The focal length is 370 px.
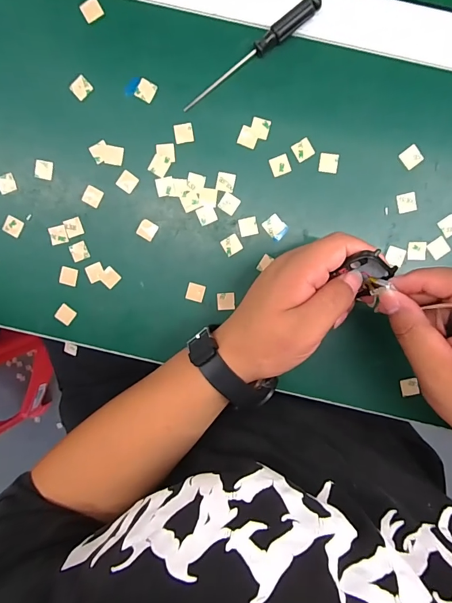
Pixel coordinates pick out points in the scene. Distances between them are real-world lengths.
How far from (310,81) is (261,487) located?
12.33 inches

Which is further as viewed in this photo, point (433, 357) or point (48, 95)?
point (48, 95)

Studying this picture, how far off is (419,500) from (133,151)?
0.360m

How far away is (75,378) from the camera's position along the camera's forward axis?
46.0 cm

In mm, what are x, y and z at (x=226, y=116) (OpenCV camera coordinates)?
(1, -157, 318)

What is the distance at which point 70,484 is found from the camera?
0.306 meters

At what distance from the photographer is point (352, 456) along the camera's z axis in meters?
0.306

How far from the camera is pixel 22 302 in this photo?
0.347 meters

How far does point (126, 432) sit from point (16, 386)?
98.1 centimetres

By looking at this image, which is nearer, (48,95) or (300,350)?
(300,350)

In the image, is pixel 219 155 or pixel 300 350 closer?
pixel 300 350

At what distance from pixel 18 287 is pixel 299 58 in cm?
31.5

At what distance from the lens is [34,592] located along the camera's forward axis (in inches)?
7.95

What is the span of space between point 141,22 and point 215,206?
16.2 centimetres

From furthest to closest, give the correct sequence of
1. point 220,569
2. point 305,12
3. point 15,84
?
point 15,84, point 305,12, point 220,569

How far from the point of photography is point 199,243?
13.09 inches

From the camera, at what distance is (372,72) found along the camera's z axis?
12.01 inches

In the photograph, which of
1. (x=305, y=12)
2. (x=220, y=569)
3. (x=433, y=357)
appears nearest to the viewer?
(x=220, y=569)

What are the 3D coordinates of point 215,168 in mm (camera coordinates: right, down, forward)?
(-9, -115, 324)

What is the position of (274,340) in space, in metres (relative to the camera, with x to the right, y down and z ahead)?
(0.033, 0.027, 0.257)

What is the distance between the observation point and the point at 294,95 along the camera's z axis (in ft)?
1.025

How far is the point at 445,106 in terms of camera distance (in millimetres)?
309

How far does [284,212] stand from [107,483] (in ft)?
0.890
